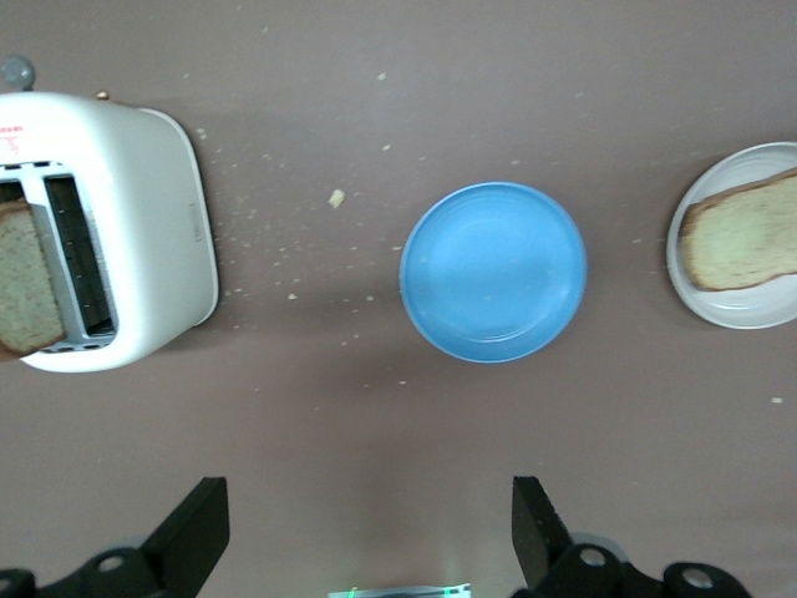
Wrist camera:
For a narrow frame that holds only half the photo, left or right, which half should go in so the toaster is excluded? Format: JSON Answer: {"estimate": "right"}
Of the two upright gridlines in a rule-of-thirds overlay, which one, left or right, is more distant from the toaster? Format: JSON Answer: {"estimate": "right"}
